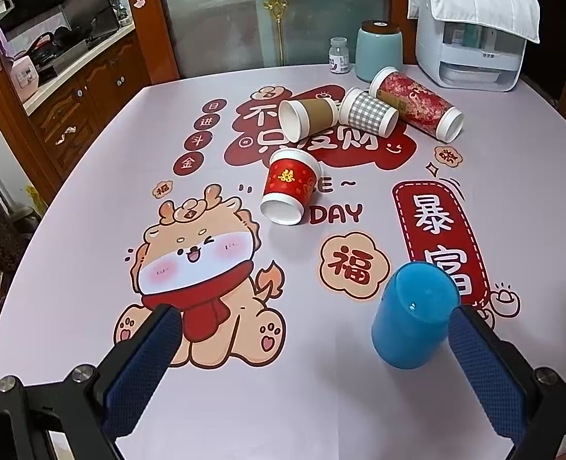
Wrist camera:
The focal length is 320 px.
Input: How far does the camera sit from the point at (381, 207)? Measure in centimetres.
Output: 41.4
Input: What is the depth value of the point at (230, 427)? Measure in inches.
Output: 10.3
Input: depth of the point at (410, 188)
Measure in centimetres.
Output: 43.0
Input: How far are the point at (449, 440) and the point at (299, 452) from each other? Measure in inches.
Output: 5.6
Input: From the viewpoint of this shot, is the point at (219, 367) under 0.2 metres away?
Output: No.
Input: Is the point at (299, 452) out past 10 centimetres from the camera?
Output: Yes.
